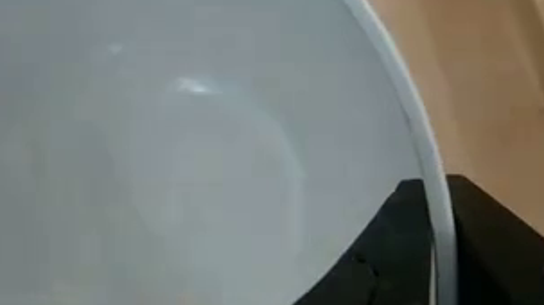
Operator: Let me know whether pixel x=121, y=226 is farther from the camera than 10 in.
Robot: nope
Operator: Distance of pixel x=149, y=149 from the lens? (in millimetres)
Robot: Roughly 150 mm.
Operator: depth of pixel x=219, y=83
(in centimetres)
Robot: 14.3 cm, roughly.
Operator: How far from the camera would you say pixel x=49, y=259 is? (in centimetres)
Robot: About 15.5 cm from the camera.
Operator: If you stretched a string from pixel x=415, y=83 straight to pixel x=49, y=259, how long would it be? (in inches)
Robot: Around 9.1 in, point to point.
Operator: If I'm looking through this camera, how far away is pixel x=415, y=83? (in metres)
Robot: The depth is 0.330 m.
